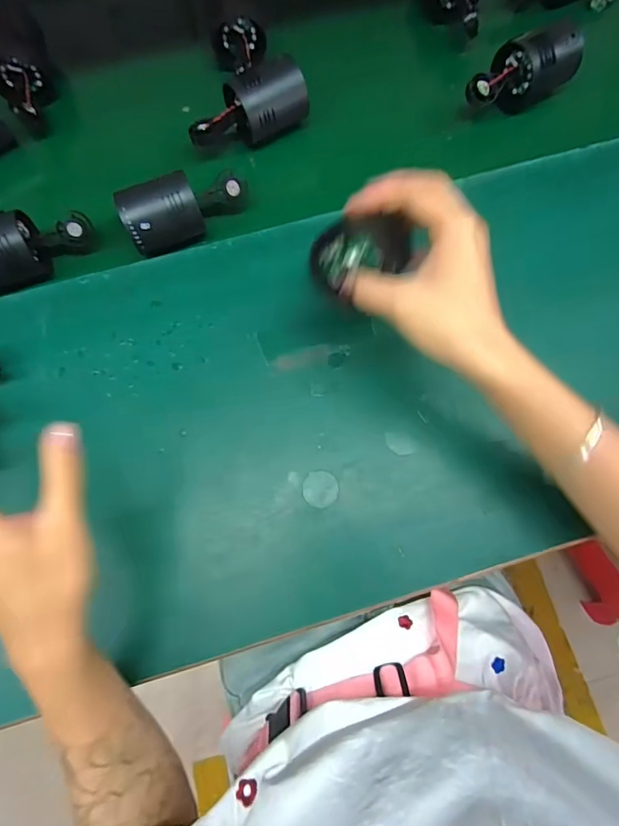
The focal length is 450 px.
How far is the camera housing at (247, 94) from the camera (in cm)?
42.9
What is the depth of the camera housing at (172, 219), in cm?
41.2
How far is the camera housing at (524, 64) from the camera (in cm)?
44.3
